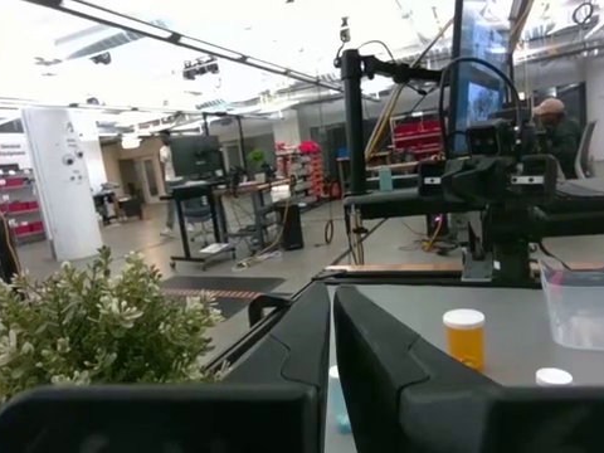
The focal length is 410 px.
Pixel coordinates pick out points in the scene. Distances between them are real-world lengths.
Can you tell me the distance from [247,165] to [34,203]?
221.3cm

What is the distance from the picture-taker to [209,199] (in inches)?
155.74

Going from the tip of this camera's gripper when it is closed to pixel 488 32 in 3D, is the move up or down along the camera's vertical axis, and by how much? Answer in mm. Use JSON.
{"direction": "up", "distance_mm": 564}

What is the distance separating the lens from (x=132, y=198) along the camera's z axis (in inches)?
177.74

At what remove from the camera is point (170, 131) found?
442.8 centimetres

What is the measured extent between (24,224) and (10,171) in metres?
0.54

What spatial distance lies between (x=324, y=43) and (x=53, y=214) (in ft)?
10.64

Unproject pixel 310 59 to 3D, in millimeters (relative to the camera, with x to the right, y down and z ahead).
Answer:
(85, -1793, 4389)

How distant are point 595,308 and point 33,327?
552mm

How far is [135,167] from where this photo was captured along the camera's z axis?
14.880 feet

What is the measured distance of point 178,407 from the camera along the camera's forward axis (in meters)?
0.04

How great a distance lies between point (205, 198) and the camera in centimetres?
403.7

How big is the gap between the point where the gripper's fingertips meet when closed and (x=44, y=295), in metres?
0.24

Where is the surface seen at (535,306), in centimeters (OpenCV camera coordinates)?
(28.4, 9.7, 49.8)

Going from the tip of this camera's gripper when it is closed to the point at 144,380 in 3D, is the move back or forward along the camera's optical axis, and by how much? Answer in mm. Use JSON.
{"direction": "forward", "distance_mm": 124}

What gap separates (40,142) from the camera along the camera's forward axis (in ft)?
12.45

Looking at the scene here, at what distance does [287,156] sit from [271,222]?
718mm

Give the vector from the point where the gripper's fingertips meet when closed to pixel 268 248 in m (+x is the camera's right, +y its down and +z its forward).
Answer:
(-0.320, 0.184, 3.676)

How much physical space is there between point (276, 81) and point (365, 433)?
15.379 feet

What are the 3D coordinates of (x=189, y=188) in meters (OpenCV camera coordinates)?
(-1.046, -0.356, 3.760)

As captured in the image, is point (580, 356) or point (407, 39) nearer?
point (580, 356)

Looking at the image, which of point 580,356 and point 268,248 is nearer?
point 580,356

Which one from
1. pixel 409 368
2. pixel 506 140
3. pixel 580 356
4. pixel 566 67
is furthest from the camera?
pixel 566 67

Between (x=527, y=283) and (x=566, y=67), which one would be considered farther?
(x=566, y=67)

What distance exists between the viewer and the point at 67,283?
26.9 centimetres

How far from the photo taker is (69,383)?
8.55 inches

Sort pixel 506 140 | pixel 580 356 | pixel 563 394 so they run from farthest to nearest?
pixel 506 140, pixel 580 356, pixel 563 394
